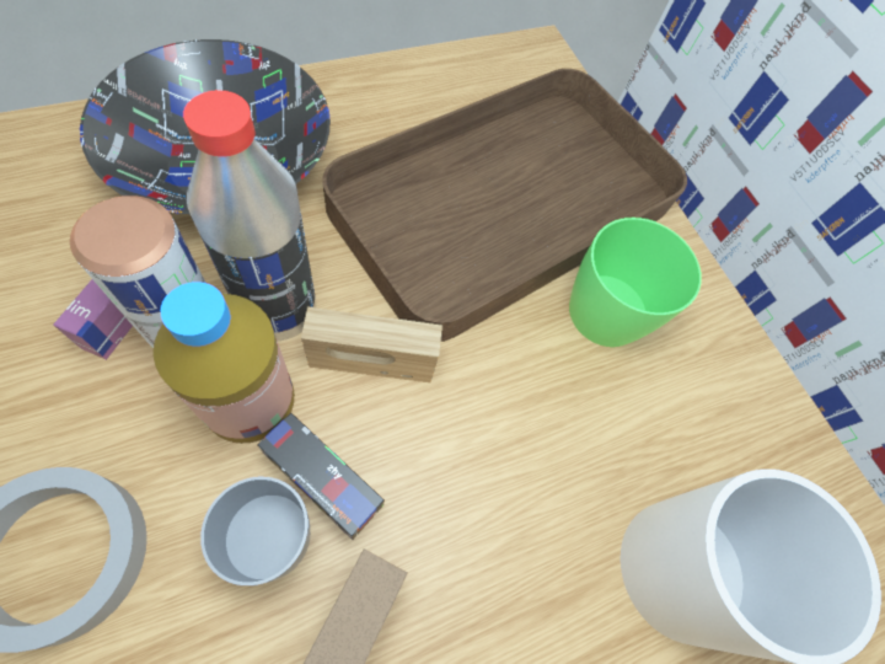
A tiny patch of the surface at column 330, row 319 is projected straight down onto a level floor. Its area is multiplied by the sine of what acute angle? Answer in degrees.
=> approximately 90 deg
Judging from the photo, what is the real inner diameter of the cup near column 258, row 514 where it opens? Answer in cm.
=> approximately 5.7 centimetres
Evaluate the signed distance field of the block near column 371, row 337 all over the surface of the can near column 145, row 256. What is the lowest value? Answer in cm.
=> approximately 6.5 centimetres
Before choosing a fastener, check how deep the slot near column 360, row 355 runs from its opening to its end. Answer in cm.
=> approximately 0.5 centimetres
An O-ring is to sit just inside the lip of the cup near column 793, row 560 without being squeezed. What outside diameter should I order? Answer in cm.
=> approximately 8.6 centimetres
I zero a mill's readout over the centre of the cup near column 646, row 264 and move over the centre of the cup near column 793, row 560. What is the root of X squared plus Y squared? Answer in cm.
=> approximately 20.5 centimetres
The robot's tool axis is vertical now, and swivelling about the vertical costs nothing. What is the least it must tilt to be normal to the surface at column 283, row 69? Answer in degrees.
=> approximately 47 deg
